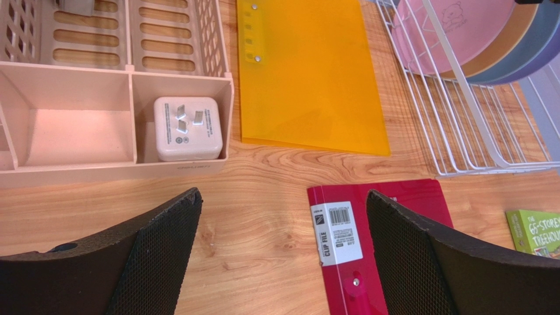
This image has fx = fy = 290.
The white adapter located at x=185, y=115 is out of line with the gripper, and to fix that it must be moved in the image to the right.
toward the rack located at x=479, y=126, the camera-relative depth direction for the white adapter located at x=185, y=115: farther
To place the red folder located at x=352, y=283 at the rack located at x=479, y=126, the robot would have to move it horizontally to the right in the image.
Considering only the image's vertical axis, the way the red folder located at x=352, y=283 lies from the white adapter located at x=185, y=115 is down.
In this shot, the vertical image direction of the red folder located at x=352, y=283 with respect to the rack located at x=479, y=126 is down.
